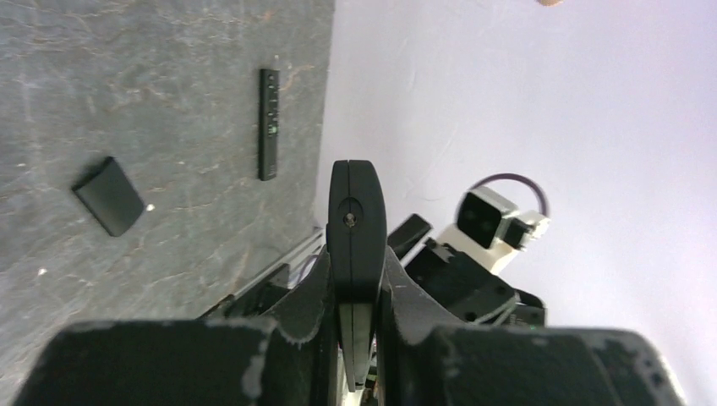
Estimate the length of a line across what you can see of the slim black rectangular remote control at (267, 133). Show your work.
Actual size ≈ 15.0 cm
Edge pixels: (267, 179), (269, 69)
Size in pixels = √((269 - 267)² + (179 - 69)²) = 110 px
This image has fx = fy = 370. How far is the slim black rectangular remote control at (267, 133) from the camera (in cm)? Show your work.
Distance from the camera = focal length × actual size / size in pixels = 370 × 15.0 / 110 = 50.5 cm
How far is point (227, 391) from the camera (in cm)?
3.1
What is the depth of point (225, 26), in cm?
39.0
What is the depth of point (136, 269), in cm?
32.4
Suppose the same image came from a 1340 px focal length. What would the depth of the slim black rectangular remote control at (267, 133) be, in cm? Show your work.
Distance from the camera = focal length × actual size / size in pixels = 1340 × 15.0 / 110 = 182.7 cm
